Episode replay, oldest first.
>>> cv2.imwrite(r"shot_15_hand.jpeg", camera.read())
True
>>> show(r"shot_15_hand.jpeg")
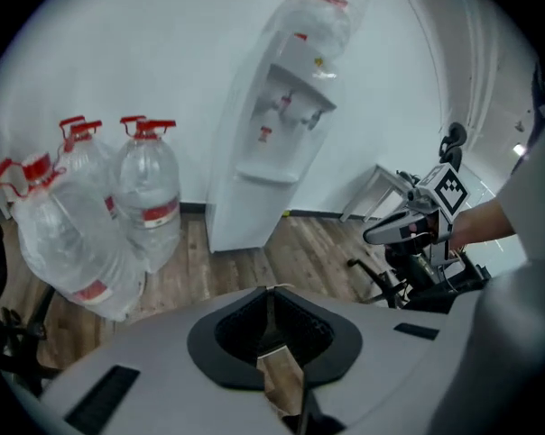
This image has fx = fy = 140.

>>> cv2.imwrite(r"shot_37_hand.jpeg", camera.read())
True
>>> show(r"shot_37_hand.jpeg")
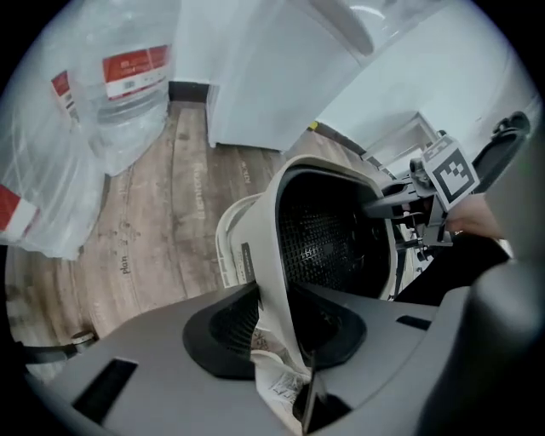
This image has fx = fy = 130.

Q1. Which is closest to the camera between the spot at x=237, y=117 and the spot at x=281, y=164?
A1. the spot at x=237, y=117

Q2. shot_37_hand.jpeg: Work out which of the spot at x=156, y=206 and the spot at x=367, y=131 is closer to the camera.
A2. the spot at x=156, y=206

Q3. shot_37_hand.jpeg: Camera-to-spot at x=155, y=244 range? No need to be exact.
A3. 22 centimeters

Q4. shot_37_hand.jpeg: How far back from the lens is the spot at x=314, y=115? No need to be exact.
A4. 32 centimeters

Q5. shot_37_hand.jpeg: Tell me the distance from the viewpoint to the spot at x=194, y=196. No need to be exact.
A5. 29 centimeters

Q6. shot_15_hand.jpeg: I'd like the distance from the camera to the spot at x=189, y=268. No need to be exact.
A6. 52 centimeters

